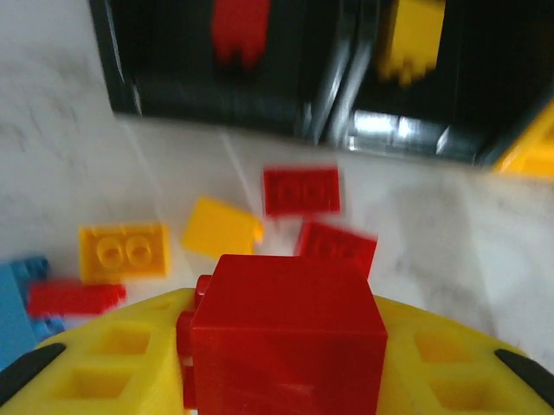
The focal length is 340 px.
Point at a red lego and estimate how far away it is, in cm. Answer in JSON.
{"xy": [289, 333], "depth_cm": 6.1}
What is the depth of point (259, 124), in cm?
20.1
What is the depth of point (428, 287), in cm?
24.9
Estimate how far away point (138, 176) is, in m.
0.220
